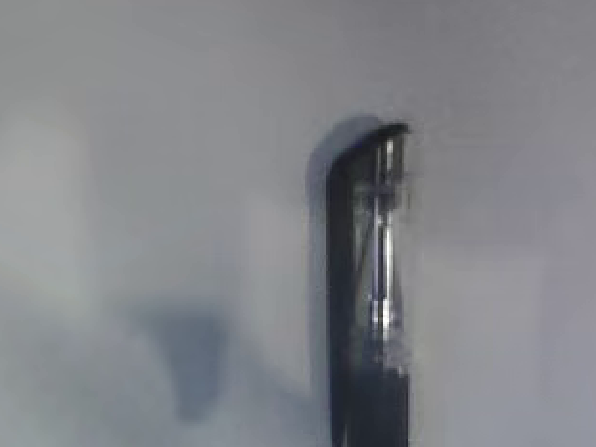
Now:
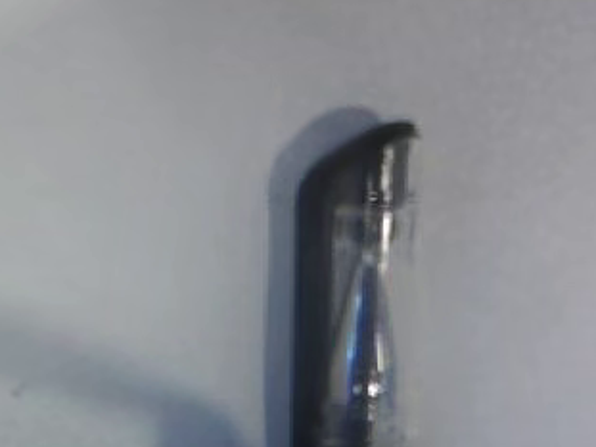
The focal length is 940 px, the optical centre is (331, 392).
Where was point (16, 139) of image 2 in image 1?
[123, 149]
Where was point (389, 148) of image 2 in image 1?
[390, 141]
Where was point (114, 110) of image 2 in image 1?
[192, 125]
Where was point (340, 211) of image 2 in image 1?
[357, 189]
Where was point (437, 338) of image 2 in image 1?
[435, 288]
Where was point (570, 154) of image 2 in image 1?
[528, 145]
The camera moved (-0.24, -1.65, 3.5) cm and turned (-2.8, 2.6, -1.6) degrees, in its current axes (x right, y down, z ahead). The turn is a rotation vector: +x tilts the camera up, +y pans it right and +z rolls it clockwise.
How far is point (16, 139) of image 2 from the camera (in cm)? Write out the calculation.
Same point in image 1: (123, 149)
Lens distortion: small
With the camera's turn undone = (123, 149) rotated by (2.8, -2.6, 1.6) degrees = (82, 90)
Shift in x = 82 - 16 = 66 px
Pixels from centre = 82 - 331 = -249 px
Depth = (focal length * move right - pixels from centre * move ahead) / shift = (940 * (-0.24) - (-249) * 3.5) / 66 = (-225.6 - (-871.5)) / 66 = 645.9 / 66 = 9.8 cm
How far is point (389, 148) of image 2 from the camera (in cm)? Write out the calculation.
Same point in image 1: (390, 141)
Lens distortion: small
With the camera's turn undone = (390, 141) rotated by (2.8, -2.6, 1.6) degrees = (356, 93)
Shift in y = 93 - 148 = -55 px
Pixels from centre = 93 - 392 = -299 px
Depth = (focal length * move down - pixels from centre * move ahead) / shift = (940 * (-1.65) - (-299) * 3.5) / (-55) = (-1551 - (-1046.5)) / (-55) = -504.5 / (-55) = 9.2 cm
